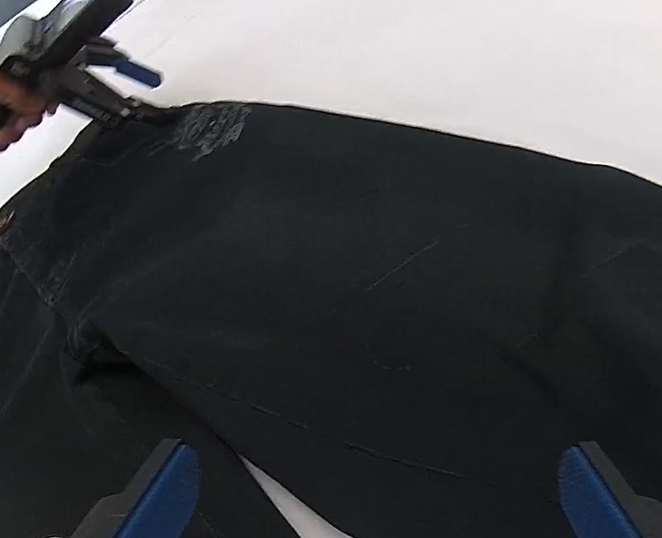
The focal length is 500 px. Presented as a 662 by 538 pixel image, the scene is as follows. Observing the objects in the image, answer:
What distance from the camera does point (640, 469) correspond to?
16.6cm

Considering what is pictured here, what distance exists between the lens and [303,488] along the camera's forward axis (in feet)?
0.717

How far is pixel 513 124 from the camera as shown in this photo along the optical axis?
34.6 centimetres

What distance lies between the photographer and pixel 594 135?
0.313 metres
